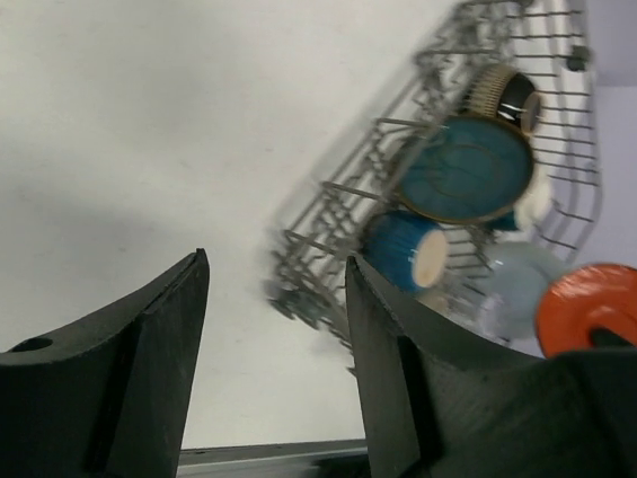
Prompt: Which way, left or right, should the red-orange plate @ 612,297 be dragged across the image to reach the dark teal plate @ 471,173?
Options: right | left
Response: left

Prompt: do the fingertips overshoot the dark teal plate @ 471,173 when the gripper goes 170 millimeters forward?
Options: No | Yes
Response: No

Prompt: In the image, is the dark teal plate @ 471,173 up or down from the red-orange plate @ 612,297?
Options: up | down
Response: up

